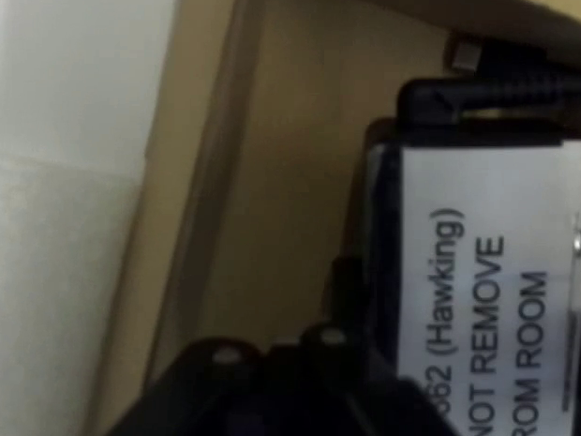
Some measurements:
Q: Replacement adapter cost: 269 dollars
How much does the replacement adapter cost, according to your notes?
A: 269 dollars
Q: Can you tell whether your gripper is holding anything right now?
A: Not clearly; the view is too dark there
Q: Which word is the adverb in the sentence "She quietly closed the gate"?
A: Quietly
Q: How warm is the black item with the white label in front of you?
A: I can't tell its temperature from a photo.
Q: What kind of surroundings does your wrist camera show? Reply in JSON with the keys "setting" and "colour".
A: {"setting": "inside of an open box or tray", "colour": "brown"}
Q: Find the depth of the point at (98,9).
A: around 151 millimetres
